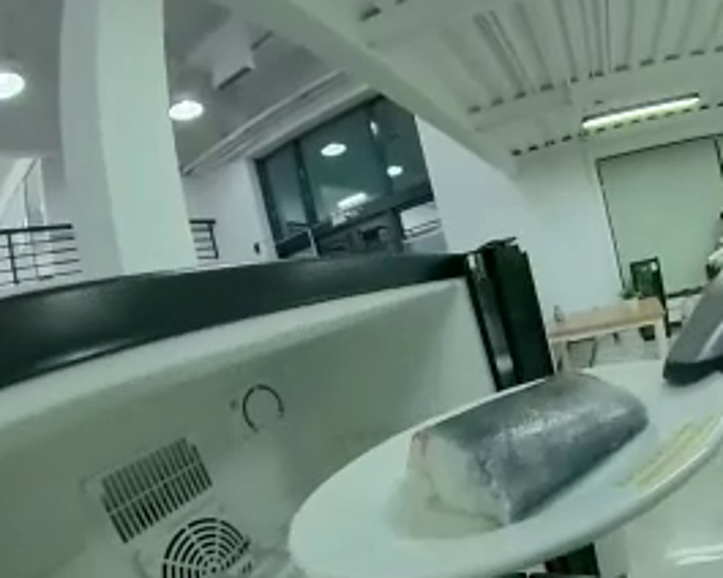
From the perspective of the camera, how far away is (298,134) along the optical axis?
284.09 inches

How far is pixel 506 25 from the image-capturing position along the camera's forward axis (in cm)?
260.6

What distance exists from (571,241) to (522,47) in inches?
117.90

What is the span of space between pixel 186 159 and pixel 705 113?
8063 mm

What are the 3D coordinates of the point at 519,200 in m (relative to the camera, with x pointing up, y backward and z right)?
(1.290, -5.452, 2.077)

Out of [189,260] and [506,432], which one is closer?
[506,432]

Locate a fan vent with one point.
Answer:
(192,549)

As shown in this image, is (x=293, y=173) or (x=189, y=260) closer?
(x=189, y=260)

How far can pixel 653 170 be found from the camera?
4.51 metres

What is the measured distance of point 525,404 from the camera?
0.12 m

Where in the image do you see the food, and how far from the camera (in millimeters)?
(527,448), 98 millimeters

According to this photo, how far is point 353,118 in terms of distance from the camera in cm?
679.3

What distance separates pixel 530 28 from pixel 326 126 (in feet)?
15.59

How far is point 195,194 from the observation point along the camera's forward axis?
8.11m

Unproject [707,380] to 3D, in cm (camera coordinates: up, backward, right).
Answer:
(-2.7, -10.4, 11.5)

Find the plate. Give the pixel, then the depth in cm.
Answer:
(388, 522), 11.7 cm

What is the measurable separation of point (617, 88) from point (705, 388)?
4.42 metres

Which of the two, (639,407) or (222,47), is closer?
(639,407)

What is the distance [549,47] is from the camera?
2.90 metres

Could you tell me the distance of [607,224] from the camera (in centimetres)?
484.4
